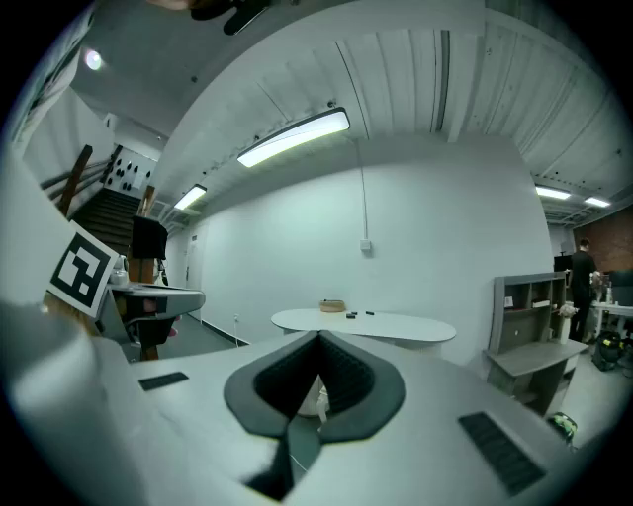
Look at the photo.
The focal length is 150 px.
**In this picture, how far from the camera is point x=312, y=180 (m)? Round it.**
1.67m or so.

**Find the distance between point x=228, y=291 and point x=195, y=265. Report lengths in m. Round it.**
Estimated: 1.44m.

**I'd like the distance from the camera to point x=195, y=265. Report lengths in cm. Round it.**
263cm.

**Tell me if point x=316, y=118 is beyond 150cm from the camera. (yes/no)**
No

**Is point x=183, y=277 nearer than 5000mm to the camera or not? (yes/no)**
Yes

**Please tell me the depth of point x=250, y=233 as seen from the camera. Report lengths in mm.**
Close to 1959mm.

